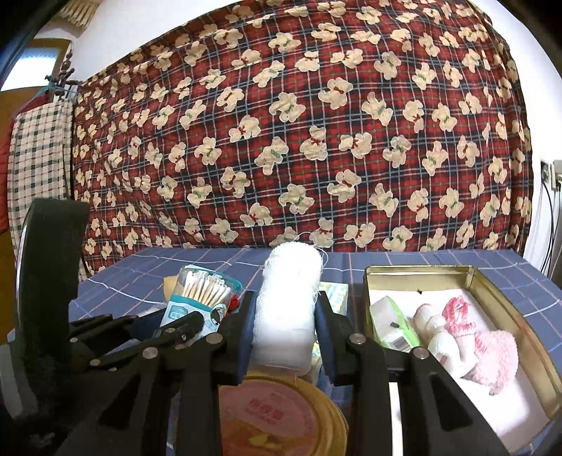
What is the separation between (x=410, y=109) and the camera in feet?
1.153

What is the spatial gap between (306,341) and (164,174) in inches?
22.49

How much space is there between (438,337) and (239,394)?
0.157 metres

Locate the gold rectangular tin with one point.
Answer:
(506, 316)

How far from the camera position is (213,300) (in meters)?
0.193

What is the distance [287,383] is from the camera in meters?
0.124

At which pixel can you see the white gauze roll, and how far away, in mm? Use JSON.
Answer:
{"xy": [290, 302], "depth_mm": 108}

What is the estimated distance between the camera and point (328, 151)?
42.1cm

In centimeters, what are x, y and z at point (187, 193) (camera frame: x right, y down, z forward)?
(-25.1, -12.4, 51.1)

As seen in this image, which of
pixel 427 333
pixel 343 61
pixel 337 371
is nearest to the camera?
pixel 337 371

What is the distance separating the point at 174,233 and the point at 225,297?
47.4cm

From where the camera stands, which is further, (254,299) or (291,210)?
(291,210)

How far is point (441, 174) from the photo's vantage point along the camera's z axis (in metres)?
0.389

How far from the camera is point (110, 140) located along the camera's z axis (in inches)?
20.00

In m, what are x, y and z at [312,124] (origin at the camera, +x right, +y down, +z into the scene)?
(0.060, -0.244, 0.402)

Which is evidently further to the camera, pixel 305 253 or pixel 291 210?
pixel 291 210

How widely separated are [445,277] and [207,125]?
22.53 inches

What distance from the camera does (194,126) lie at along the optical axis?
0.440 meters

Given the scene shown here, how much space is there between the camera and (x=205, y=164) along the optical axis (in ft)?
1.530
